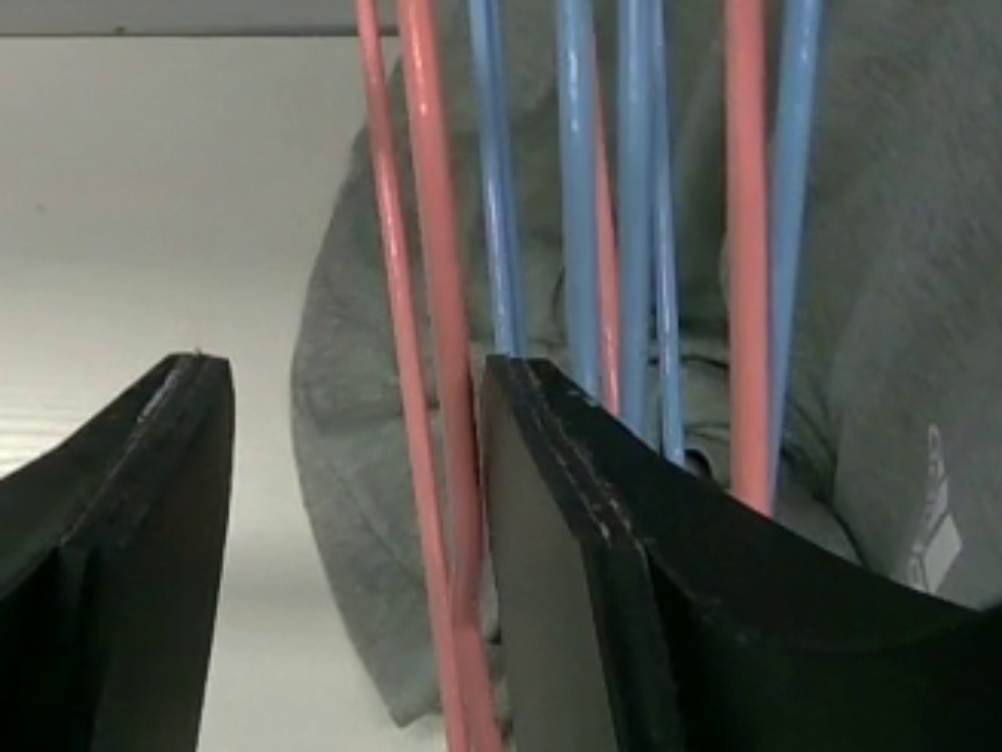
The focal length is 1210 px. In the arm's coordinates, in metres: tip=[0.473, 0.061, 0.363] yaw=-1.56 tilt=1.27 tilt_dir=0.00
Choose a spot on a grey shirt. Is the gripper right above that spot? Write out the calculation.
Grey shirt: pixel (972, 249)
Spot straight below the gripper: (348, 633)
Gap right in the image: about 0.146 m
Gap up in the image: about 0.063 m
Image right, in the arm's axes = (cos(yaw), sin(yaw)) = (cos(-1.56), sin(-1.56)) = (0.011, -1.000)
Image up, in the arm's axes = (-sin(yaw), cos(yaw)) = (1.000, 0.011)
Move = gap right * image right + gap up * image up = 0.146 * (0.011, -1.000) + 0.063 * (1.000, 0.011) = (0.065, -0.145) m
Target = tip + move = (0.473, 0.061) + (0.065, -0.145) = (0.538, -0.084) m
Length of the move = sqrt(0.065^2 + (-0.145)^2) = 0.159 m
Lined up (within 0.02 m)? 0.159 >= 0.02, so no
